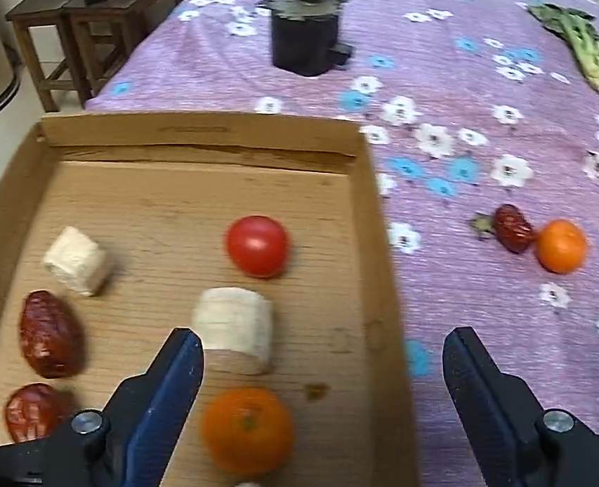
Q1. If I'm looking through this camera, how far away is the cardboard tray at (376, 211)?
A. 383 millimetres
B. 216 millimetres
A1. B

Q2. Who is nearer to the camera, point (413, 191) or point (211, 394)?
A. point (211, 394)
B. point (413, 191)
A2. A

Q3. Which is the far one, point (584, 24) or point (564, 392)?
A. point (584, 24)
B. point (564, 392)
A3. A

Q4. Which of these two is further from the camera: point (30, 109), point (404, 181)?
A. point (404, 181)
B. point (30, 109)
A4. B

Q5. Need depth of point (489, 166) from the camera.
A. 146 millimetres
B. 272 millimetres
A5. B

